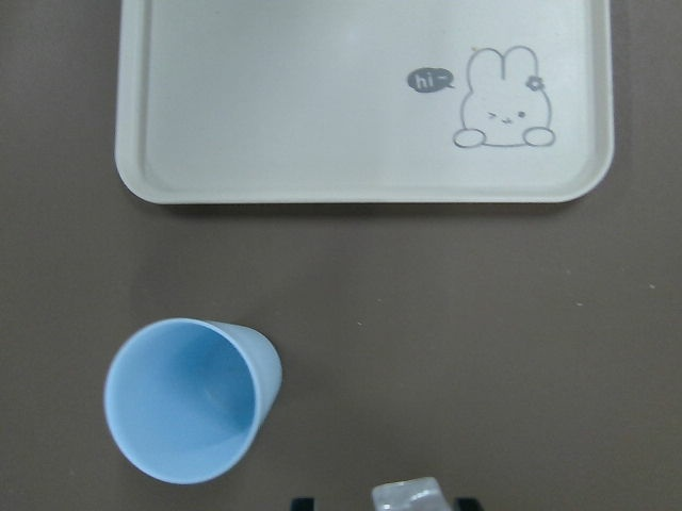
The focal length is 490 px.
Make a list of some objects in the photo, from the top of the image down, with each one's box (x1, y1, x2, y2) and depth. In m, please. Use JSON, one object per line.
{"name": "white tray", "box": [116, 0, 614, 203], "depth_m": 0.326}
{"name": "light blue cup", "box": [104, 318, 281, 484], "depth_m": 0.293}

